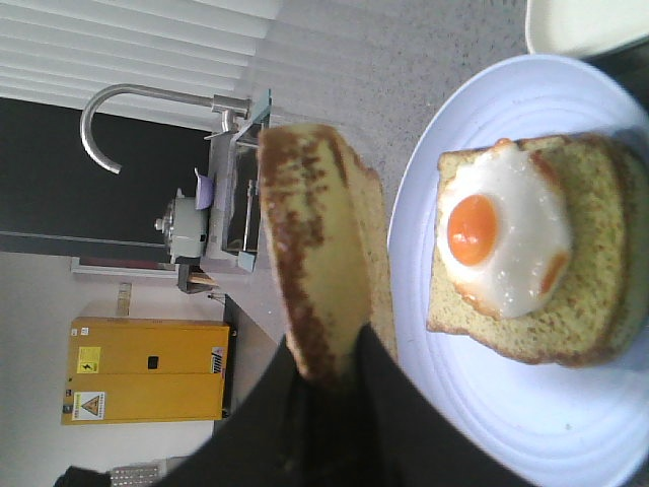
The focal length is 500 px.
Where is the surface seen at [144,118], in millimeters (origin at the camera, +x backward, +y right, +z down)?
(-1912, -673, -433)

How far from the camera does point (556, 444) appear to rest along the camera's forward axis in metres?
0.241

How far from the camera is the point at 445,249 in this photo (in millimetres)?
291

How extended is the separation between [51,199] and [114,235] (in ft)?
0.853

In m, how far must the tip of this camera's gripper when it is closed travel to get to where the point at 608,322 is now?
0.134

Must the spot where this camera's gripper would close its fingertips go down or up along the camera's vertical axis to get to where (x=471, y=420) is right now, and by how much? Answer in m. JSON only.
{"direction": "down", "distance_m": 0.079}

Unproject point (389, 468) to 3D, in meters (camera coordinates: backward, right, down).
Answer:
(-0.064, 0.009, 0.030)

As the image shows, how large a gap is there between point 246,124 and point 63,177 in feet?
3.442

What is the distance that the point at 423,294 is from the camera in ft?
1.152

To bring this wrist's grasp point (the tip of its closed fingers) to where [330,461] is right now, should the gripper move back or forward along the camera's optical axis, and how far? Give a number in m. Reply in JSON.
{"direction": "back", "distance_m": 0.026}

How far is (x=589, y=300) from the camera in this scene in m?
0.205

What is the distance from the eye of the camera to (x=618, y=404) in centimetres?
21.2

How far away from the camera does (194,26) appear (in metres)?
1.130

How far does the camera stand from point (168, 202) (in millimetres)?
2024

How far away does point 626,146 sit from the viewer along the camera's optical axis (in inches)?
8.00

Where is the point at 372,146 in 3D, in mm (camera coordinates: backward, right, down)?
(-494, 51, -84)

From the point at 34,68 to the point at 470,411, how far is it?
5.276ft

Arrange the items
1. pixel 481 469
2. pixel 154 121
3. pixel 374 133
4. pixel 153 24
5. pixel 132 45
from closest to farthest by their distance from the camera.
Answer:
pixel 481 469, pixel 374 133, pixel 153 24, pixel 132 45, pixel 154 121

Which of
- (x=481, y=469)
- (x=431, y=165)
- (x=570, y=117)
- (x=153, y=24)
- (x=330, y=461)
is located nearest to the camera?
(x=481, y=469)

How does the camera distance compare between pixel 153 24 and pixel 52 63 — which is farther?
pixel 52 63

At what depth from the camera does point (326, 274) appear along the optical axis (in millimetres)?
93

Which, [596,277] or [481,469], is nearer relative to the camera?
[481,469]

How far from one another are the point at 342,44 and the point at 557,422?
1.640 ft

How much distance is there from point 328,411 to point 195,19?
1154mm

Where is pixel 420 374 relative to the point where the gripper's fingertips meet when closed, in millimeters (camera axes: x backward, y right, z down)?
(-215, 62, 63)

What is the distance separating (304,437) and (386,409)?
1.4 centimetres

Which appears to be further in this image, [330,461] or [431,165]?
[431,165]
